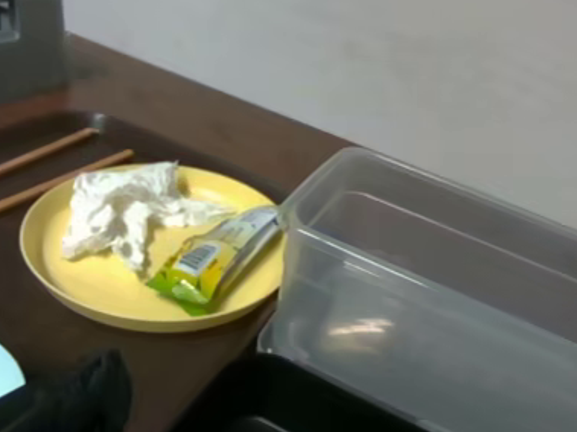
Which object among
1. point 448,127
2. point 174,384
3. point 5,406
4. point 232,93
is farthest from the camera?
point 232,93

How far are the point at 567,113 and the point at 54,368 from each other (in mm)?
522

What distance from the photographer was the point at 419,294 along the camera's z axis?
23.9 centimetres

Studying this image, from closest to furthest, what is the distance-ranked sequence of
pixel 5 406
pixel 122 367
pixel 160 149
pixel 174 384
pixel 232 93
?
pixel 5 406
pixel 122 367
pixel 174 384
pixel 160 149
pixel 232 93

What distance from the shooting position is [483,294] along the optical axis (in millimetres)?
357

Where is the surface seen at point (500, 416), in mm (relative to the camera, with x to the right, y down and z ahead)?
(115, 109, 257)

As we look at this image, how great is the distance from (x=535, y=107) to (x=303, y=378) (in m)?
0.43

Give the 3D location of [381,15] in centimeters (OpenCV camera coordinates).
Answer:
(10.8, -23.2, 55.8)

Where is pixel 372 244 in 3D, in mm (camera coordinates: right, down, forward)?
(65, 21, 372)

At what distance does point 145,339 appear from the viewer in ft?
1.02

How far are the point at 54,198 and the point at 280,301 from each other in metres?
0.19

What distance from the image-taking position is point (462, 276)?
358mm

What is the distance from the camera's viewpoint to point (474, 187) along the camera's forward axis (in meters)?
0.59

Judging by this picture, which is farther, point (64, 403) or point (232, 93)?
point (232, 93)

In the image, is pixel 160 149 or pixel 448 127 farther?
pixel 448 127

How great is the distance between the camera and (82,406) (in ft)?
0.29

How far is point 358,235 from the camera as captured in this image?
371mm

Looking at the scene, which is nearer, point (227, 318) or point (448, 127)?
point (227, 318)

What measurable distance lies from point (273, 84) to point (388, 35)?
0.553ft

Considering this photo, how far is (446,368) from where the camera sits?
0.846 ft

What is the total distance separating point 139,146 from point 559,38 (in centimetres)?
44.5

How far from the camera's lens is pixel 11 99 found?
548 millimetres

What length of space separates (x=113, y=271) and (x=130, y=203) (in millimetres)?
56
